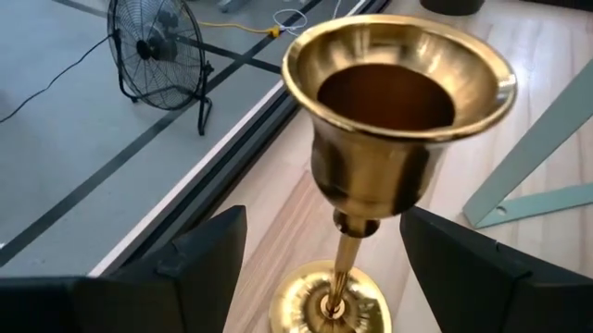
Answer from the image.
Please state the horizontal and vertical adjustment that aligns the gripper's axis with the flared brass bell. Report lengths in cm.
right: 1.0cm / up: 5.1cm
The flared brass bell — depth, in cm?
5.7cm
